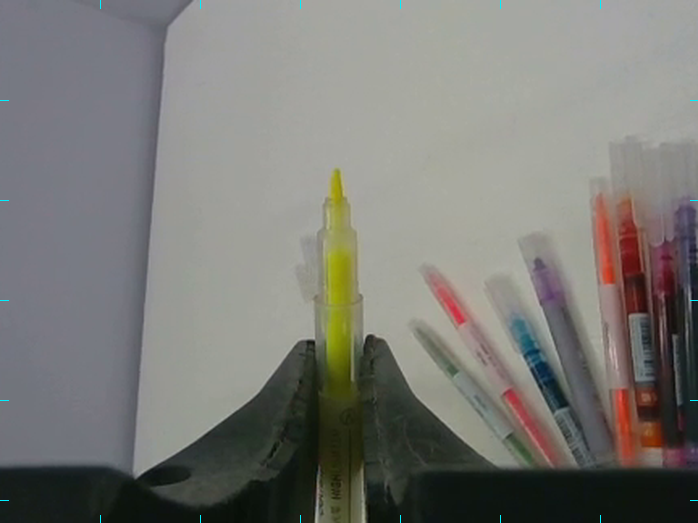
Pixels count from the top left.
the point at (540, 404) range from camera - 317 mm
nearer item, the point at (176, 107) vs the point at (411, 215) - the point at (411, 215)
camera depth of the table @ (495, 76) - 376 mm
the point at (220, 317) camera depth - 618 mm
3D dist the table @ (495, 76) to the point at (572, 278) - 136 mm
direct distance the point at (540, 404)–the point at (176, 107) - 631 mm
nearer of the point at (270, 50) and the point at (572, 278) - the point at (572, 278)
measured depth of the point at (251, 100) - 633 mm
